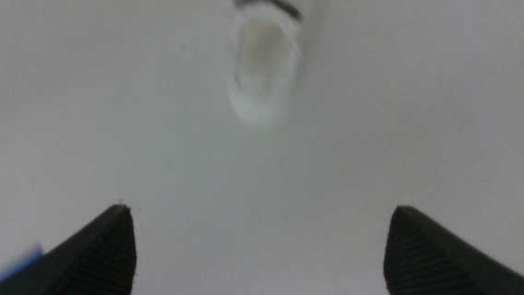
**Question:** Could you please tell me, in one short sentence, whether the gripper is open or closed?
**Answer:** The gripper is open.

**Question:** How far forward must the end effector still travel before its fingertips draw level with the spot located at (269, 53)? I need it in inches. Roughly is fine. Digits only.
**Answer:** 7

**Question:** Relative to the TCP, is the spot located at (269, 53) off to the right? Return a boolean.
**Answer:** True

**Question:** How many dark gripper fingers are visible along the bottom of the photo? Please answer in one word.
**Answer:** Two

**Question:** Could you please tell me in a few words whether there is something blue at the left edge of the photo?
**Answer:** Yes, there is.

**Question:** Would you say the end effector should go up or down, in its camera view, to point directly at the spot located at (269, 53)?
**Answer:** up

